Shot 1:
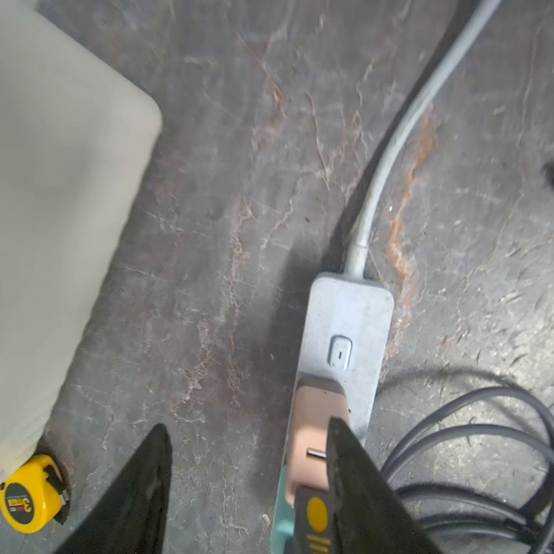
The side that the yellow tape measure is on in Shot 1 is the left.
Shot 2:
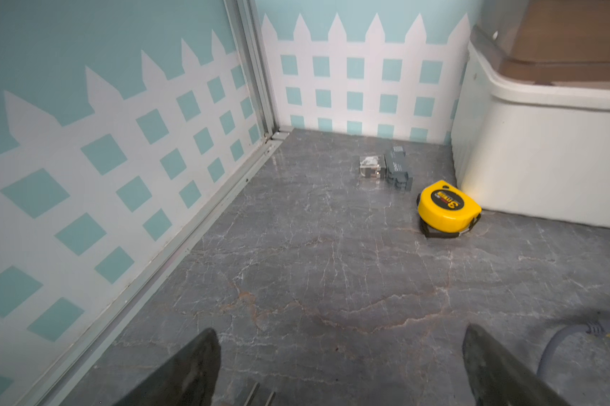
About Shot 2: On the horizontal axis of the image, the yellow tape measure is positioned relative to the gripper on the right.
